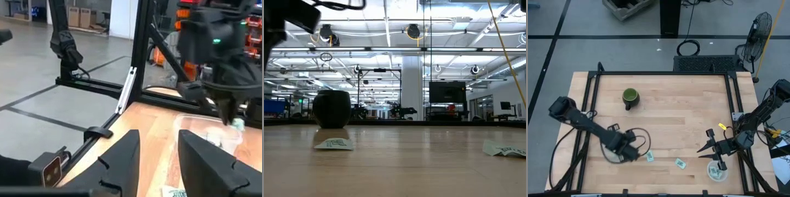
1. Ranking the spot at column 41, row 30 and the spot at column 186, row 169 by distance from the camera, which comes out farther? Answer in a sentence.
It would be the spot at column 41, row 30.
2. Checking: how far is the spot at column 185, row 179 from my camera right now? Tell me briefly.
About 3.7 inches.
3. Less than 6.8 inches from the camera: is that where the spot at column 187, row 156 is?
yes
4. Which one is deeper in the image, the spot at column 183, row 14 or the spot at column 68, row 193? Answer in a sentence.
The spot at column 183, row 14 is further away.
